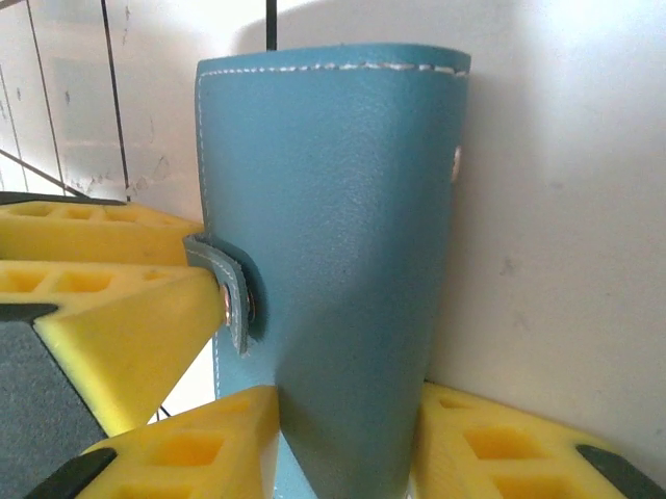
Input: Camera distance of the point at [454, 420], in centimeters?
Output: Around 7.1 centimeters.
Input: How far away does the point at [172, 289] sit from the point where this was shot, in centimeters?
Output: Around 9.2 centimeters.
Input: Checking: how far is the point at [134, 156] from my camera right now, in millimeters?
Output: Around 166 millimeters.
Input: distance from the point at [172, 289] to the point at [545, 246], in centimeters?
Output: Around 7.6 centimeters.
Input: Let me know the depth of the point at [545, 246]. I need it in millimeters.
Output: Around 65 millimeters.
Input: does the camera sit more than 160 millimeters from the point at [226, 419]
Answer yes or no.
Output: No.
